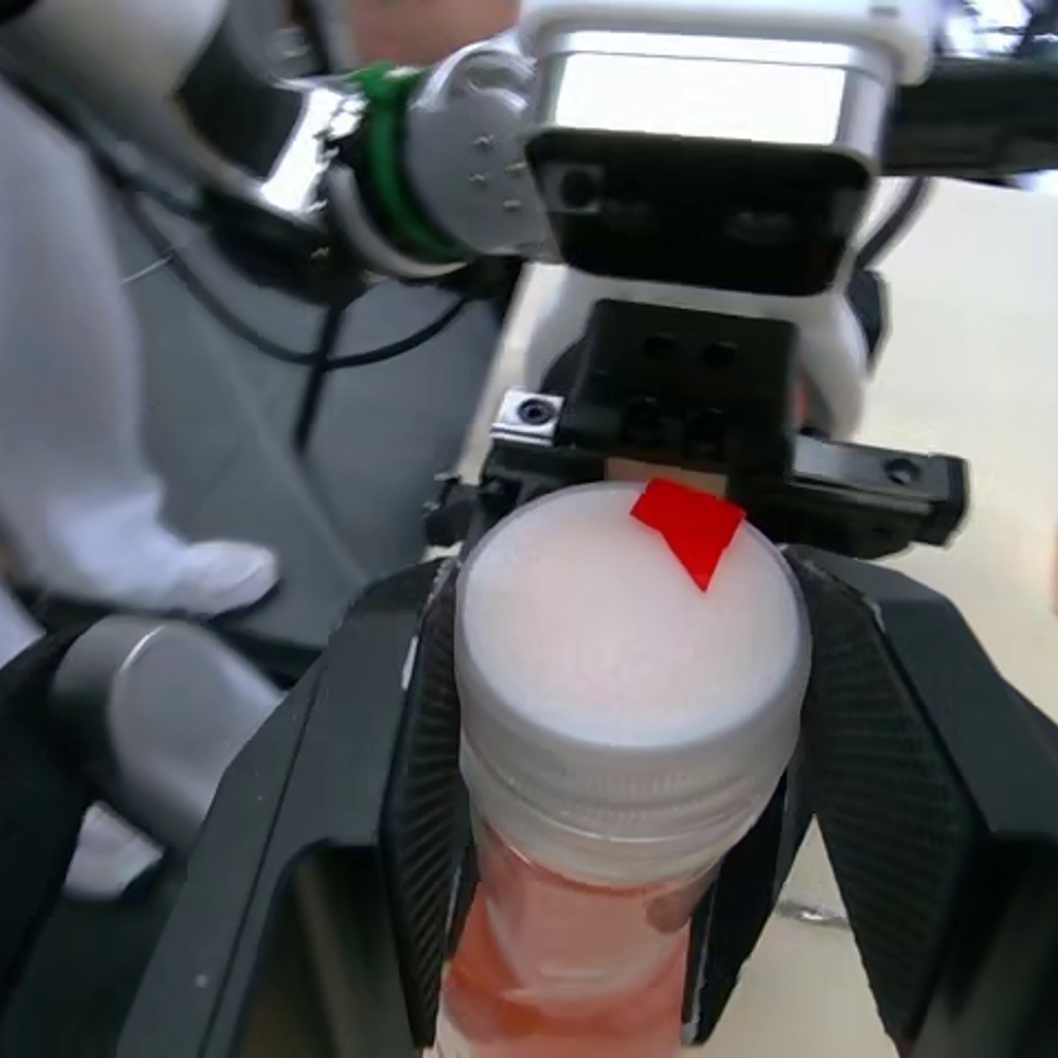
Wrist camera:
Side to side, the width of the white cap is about 3 cm.
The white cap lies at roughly 8 cm from the camera.
